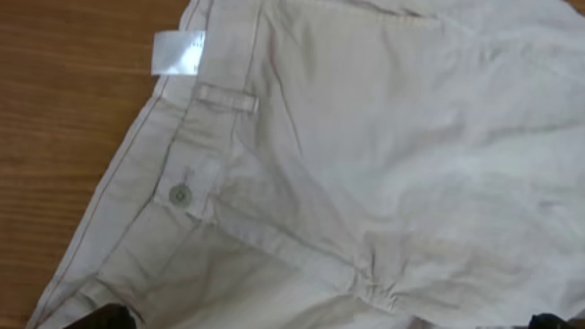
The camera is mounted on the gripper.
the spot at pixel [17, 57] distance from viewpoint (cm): 37.5
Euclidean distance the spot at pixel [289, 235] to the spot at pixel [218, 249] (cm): 5.9
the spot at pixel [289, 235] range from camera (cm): 38.2
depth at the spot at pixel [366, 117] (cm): 39.4
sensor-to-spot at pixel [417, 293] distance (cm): 38.6
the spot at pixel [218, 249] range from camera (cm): 37.6
